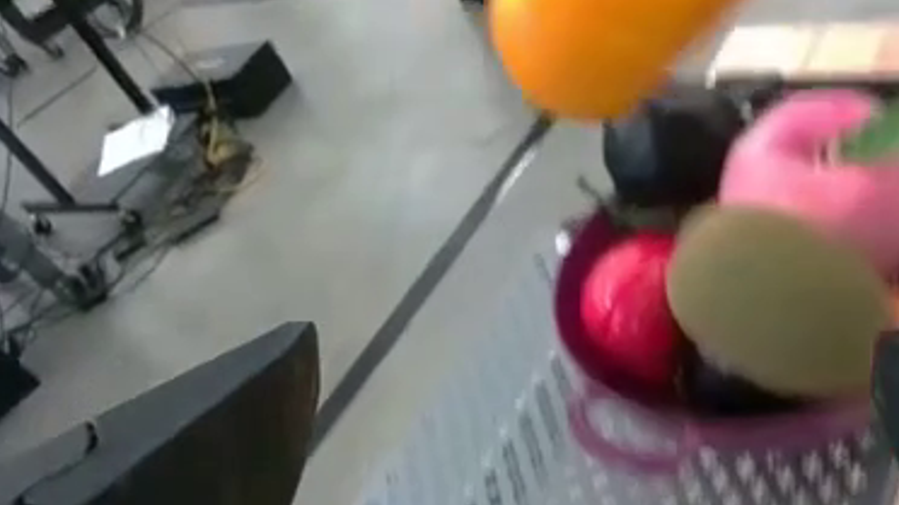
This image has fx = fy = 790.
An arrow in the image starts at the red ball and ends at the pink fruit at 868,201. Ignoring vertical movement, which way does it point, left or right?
right

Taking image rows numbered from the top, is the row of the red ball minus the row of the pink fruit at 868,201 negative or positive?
positive

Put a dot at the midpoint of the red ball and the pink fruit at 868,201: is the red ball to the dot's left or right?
left

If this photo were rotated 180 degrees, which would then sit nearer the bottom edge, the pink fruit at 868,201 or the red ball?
the pink fruit

